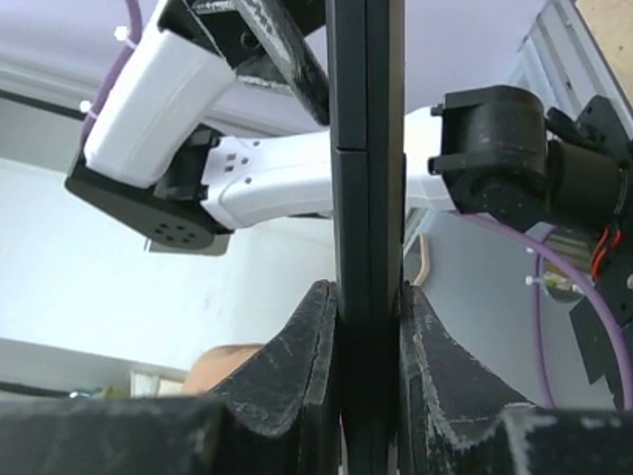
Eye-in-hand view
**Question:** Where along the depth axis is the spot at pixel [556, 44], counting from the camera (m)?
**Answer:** 0.607 m.

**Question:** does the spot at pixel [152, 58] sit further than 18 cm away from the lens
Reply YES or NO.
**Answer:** YES.

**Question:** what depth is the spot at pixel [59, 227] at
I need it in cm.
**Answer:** 270.0 cm.

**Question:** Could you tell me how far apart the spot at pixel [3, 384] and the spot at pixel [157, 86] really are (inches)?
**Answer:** 105.7 in.

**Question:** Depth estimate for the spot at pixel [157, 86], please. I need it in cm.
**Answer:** 36.5 cm.

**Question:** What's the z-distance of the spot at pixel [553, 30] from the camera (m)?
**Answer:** 0.618 m.

